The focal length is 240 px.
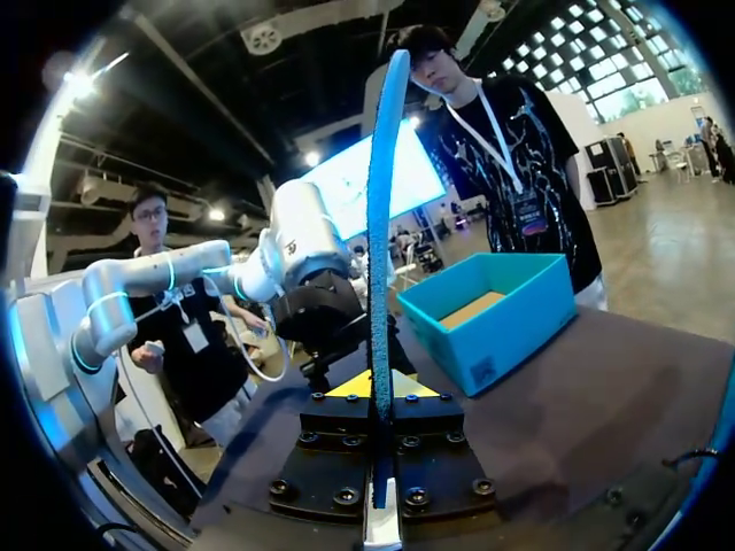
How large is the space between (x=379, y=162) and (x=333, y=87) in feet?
19.095

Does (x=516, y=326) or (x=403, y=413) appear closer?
(x=403, y=413)

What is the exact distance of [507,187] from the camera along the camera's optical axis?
58.4 centimetres

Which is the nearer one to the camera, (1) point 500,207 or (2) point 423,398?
(2) point 423,398

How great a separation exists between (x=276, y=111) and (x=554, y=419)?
231.79 inches

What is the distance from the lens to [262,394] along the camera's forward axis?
760 millimetres

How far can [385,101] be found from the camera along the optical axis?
0.067 meters

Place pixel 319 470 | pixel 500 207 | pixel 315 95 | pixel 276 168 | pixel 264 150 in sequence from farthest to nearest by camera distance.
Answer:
pixel 276 168 → pixel 264 150 → pixel 315 95 → pixel 500 207 → pixel 319 470

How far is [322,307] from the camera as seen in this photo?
21.8 centimetres

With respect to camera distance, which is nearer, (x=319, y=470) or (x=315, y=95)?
(x=319, y=470)

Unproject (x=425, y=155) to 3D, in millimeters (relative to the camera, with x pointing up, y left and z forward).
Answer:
(885, -292, 1507)

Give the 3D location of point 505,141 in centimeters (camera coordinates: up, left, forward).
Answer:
(38.1, -33.1, 51.4)

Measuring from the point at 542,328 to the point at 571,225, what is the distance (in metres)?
0.368

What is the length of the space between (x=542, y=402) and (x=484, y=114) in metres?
0.683

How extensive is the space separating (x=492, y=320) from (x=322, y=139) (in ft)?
20.427

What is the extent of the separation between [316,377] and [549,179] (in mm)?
697

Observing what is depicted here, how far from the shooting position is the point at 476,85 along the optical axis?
465mm

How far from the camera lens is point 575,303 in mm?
427

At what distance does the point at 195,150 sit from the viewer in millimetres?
3449

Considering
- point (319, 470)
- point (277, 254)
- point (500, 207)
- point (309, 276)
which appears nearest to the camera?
point (319, 470)

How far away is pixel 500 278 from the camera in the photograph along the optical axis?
0.651m

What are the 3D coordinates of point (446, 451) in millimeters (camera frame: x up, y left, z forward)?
(-53, -20, 60)

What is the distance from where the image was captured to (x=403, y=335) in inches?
30.12
